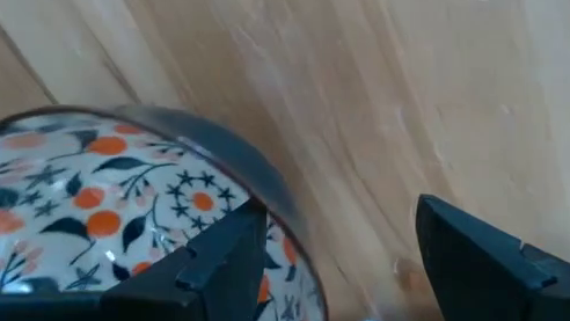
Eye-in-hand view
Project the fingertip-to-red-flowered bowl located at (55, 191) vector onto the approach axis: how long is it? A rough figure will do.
approximately 2 centimeters

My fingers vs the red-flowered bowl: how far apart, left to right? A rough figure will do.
left: 10 centimeters

